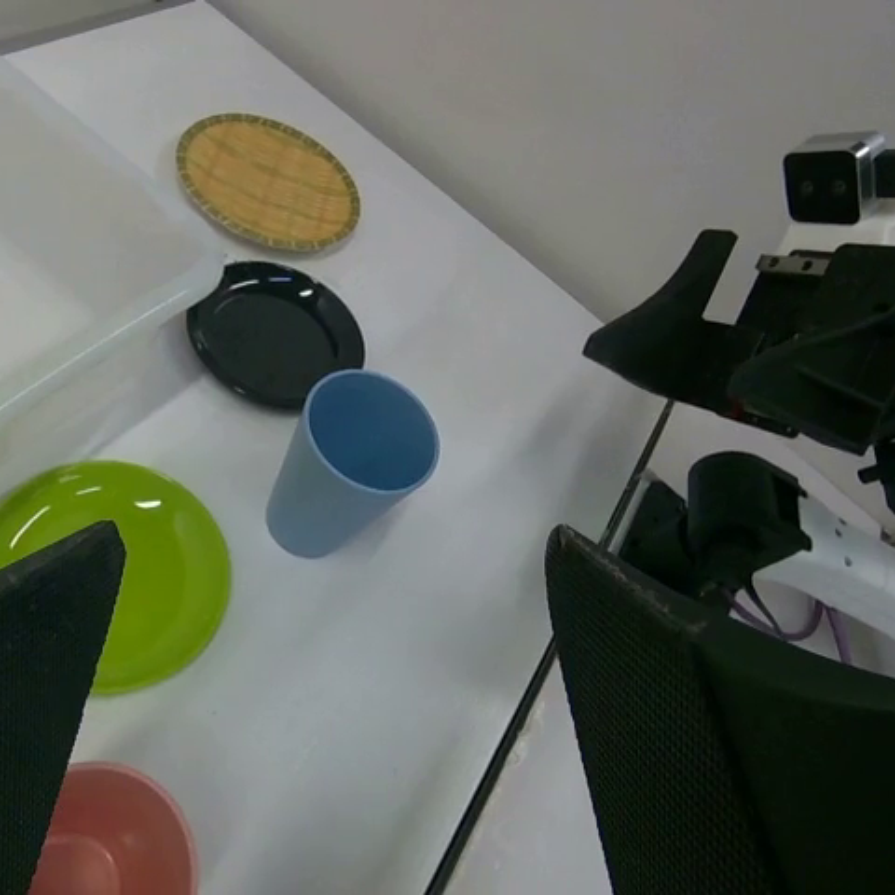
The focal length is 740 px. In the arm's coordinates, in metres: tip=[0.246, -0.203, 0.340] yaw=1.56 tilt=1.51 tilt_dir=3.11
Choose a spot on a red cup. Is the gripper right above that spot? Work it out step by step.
Red cup: at (120, 838)
Spot straight below the gripper: (132, 807)
Offset right in the image ≈ -0.009 m
Offset up in the image ≈ -0.024 m
Image right, in the arm's axes = (cos(yaw), sin(yaw)) = (cos(1.56), sin(1.56)) = (0.011, 1.000)
Image up, in the arm's axes = (-sin(yaw), cos(yaw)) = (-1.000, 0.011)
Move = offset right · image right + offset up · image up = -0.009 · (0.011, 1.000) + (-0.024) · (-1.000, 0.011) = (0.024, -0.009) m
Target = tip + move = (0.246, -0.203) + (0.024, -0.009) = (0.270, -0.212) m
Distance to move = √(0.024² + (-0.009)²) = 0.026 m
Lined up (within 0.02 m)? 0.026 ≥ 0.02, so no
